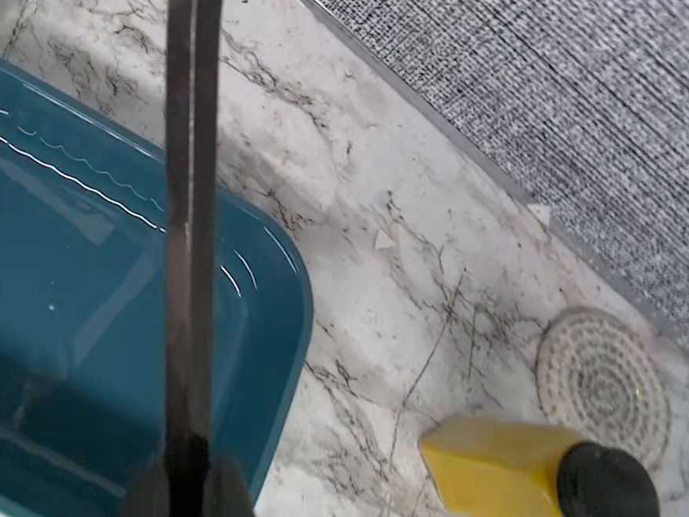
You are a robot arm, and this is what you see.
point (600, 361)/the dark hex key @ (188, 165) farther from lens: point (600, 361)
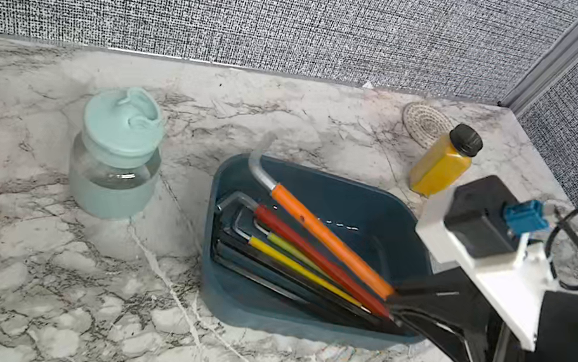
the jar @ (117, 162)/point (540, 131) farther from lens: point (540, 131)
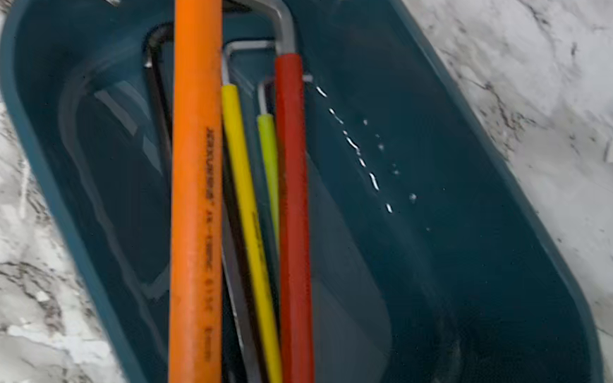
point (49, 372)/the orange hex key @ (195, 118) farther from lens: point (49, 372)
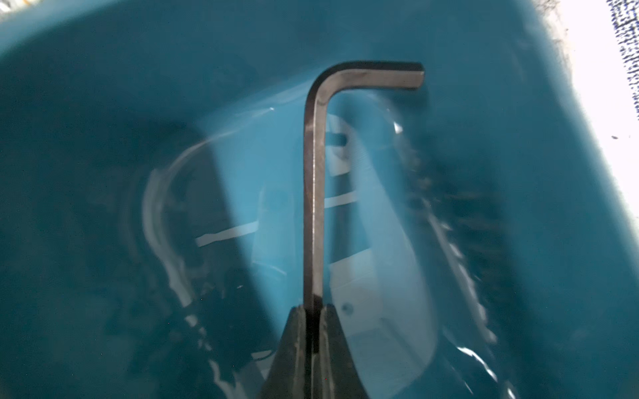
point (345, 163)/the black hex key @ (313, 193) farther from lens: point (345, 163)
